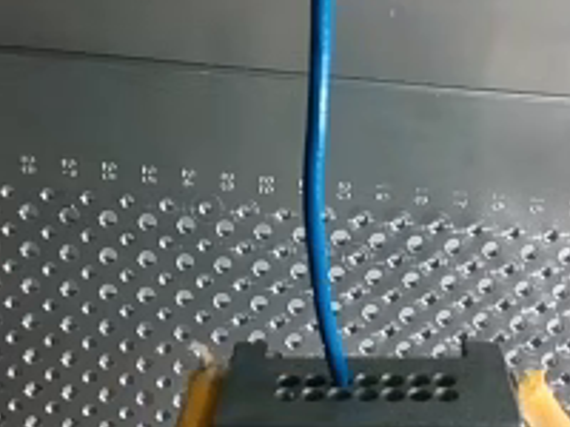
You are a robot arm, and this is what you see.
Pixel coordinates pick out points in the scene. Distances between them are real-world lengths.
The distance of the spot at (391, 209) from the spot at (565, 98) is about 10.2 centimeters.
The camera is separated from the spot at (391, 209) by 44.1 centimeters.
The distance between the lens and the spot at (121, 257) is 45.7 centimeters.
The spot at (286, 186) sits 44.2 centimeters from the camera.
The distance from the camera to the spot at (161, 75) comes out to 43.4 centimeters.
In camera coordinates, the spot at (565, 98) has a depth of 42.3 centimeters.
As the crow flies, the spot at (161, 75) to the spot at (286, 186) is 8.2 centimeters.
